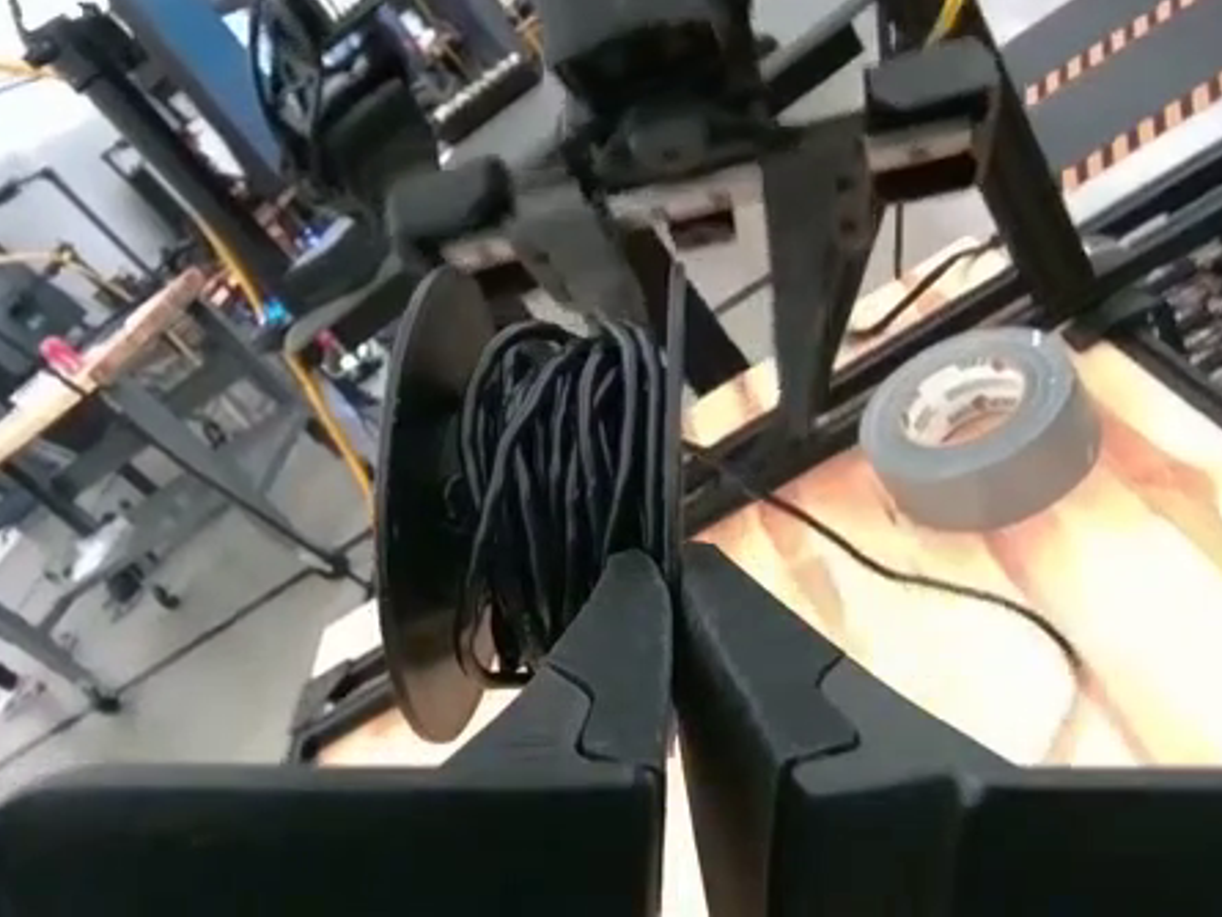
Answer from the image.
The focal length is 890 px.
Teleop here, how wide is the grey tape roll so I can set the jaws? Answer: 125 millimeters
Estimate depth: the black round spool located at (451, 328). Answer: 135 millimeters
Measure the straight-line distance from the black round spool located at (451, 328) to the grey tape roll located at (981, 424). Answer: 484 millimeters
